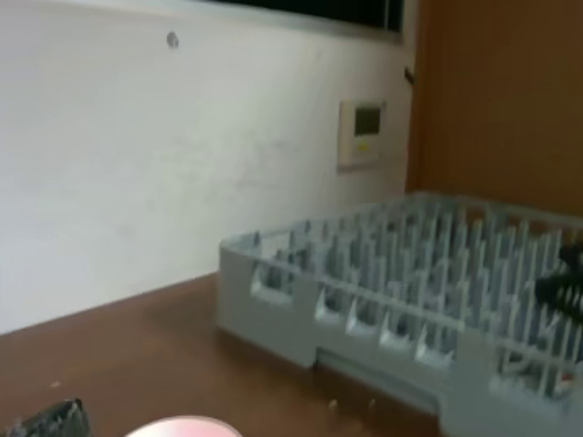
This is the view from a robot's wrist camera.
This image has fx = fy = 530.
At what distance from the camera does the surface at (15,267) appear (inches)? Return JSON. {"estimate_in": 24.7}
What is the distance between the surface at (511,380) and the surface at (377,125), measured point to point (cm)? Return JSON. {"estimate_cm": 71.1}
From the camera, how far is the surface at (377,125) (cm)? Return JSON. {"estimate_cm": 104.2}
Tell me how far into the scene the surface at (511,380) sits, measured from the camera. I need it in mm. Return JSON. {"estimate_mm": 404}
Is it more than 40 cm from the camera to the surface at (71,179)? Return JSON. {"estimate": true}
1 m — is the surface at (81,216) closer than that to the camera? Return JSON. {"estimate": true}
